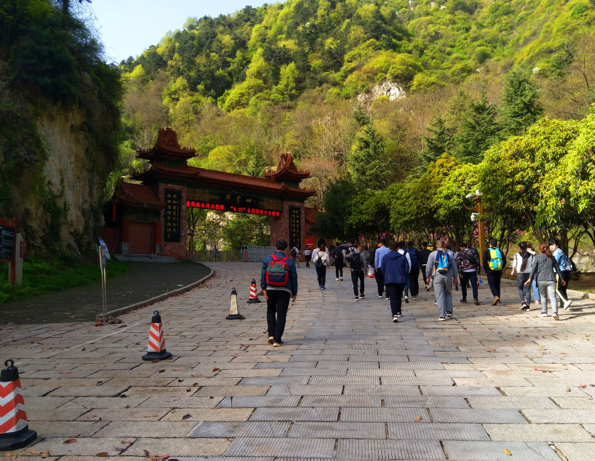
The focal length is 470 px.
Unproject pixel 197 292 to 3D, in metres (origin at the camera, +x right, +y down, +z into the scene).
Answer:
(-3.43, 2.14, 16.38)

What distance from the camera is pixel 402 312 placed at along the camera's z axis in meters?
11.3

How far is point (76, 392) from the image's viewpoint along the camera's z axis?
5.25m

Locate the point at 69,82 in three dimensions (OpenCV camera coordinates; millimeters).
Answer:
(-9262, -6031, 19365)

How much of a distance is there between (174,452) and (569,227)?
16713 mm

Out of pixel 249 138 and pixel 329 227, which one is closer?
pixel 329 227

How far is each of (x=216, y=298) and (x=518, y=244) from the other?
344 inches

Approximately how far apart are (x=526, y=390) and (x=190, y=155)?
2876cm

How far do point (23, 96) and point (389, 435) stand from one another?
752 inches

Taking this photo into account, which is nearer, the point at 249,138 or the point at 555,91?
the point at 555,91

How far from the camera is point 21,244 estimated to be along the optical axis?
14.2 m

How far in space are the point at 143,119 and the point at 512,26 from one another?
6077 centimetres

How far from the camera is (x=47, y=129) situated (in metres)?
19.1

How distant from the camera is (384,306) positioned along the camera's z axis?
1228 cm

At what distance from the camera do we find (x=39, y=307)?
12239 millimetres

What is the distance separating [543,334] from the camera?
8137 mm

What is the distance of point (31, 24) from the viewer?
720 inches

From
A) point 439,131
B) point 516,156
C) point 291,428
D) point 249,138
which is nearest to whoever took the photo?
point 291,428

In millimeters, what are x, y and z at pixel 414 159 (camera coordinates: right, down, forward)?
(11474, -7006, 46154)

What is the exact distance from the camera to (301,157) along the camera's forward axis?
5423cm

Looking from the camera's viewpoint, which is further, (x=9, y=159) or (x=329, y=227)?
(x=329, y=227)

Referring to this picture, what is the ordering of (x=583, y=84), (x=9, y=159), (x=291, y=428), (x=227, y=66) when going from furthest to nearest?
(x=227, y=66), (x=583, y=84), (x=9, y=159), (x=291, y=428)

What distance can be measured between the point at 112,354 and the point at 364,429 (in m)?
4.68
